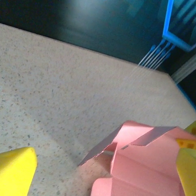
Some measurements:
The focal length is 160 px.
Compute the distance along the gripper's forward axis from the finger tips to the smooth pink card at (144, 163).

146 mm

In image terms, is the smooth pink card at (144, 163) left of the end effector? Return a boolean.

False

